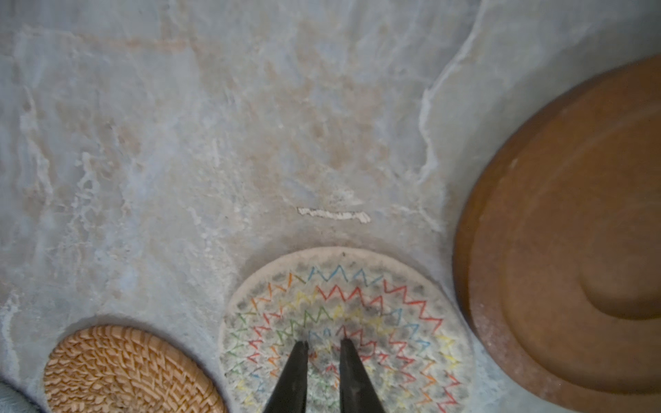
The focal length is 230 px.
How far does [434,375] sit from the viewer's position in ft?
0.32

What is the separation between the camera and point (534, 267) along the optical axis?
3.04 inches

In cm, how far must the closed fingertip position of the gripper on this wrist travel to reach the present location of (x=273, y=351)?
2.1

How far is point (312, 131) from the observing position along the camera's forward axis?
0.08m

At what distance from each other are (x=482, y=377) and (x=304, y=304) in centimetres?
8.0

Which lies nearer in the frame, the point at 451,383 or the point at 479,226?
the point at 479,226

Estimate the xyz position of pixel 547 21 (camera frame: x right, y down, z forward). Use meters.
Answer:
(0.065, -0.053, 0.067)

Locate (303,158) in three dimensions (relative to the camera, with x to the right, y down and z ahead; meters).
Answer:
(-0.006, -0.020, 0.085)

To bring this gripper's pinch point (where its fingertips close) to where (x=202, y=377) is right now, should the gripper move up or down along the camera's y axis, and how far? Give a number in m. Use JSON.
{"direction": "down", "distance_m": 0.022}

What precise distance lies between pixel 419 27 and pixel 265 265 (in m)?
0.09

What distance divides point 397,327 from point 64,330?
0.552ft

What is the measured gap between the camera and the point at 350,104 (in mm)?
79

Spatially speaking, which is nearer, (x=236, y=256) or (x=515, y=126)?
(x=515, y=126)

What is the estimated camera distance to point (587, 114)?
6.5 centimetres

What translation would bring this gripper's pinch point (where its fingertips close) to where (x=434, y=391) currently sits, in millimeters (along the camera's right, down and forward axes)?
(49, 19, 4)

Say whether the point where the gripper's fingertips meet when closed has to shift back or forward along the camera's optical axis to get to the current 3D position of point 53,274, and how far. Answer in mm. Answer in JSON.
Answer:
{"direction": "forward", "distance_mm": 18}

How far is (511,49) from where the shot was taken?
69 mm

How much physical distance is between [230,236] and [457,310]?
9.5cm

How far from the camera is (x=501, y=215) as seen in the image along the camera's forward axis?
2.88 inches

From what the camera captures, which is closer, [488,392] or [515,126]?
[515,126]

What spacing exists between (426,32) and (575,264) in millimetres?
85

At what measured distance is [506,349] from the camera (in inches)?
3.27

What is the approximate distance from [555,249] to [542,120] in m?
0.04

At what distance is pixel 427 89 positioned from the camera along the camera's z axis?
75 mm

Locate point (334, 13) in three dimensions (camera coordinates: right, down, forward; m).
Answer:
(0.005, -0.060, 0.073)
